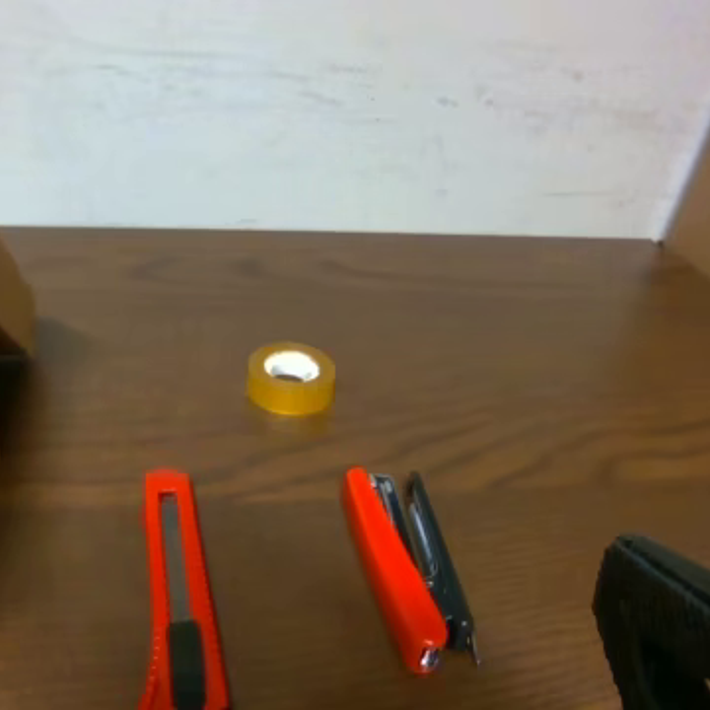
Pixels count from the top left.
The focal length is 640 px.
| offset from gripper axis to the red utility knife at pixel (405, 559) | right: 6.0 cm, down: 12.8 cm |
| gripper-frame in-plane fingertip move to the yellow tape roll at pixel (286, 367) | right: 1.1 cm, down: 11.1 cm |
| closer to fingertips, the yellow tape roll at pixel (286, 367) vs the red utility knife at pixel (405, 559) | red utility knife |
